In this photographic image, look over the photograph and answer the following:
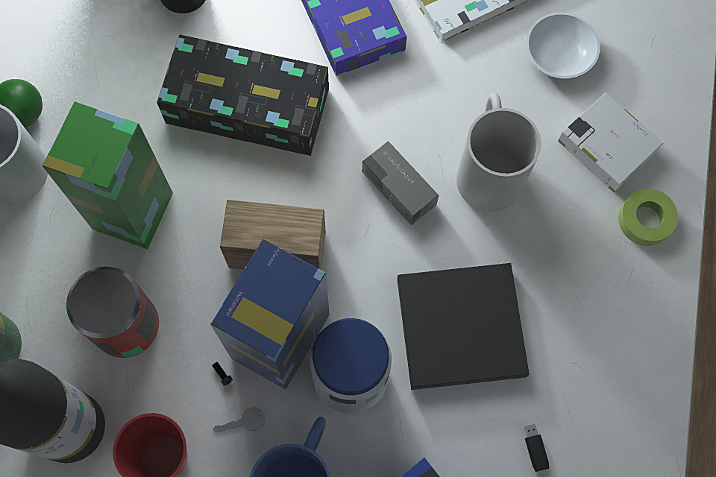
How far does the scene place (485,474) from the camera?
104.6 centimetres

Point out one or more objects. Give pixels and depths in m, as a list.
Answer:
- box (244, 95): 1.112 m
- ball (22, 100): 1.116 m

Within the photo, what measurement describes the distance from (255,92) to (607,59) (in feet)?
1.400

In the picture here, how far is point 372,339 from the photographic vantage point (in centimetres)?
96.1

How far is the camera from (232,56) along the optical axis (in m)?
1.127

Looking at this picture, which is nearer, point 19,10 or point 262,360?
point 262,360

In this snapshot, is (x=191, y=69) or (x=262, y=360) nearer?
(x=262, y=360)

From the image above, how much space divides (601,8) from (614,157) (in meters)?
0.210

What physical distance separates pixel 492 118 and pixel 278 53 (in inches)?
11.31

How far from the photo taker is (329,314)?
1091 millimetres

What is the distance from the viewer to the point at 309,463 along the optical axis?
3.425 ft

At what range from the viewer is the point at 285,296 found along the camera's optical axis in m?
0.924

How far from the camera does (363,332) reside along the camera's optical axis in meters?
0.963

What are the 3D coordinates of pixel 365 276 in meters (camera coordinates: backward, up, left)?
(-1.110, -0.043, -0.009)

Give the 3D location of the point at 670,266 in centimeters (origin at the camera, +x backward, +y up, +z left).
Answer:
(-111.7, -3.1, -35.2)

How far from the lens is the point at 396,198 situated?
1.104 metres

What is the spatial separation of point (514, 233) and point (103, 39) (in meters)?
0.543

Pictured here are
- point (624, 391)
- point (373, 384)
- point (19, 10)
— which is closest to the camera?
point (373, 384)
